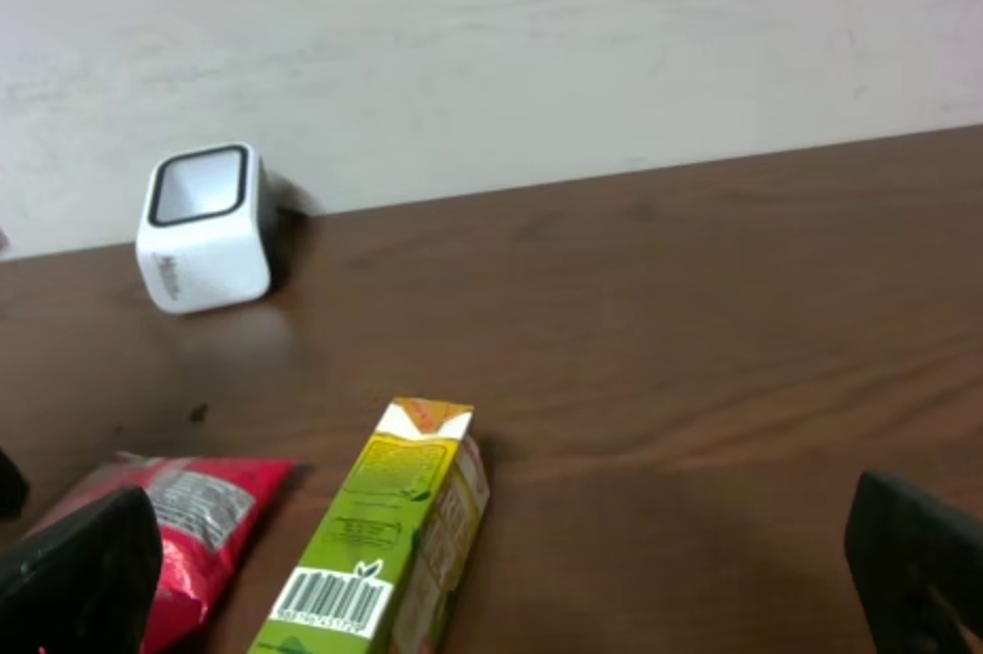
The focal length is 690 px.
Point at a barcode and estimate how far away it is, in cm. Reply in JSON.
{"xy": [329, 600], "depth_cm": 21.8}
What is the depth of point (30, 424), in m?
0.423
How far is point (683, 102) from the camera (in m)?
0.578
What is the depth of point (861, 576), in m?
0.092
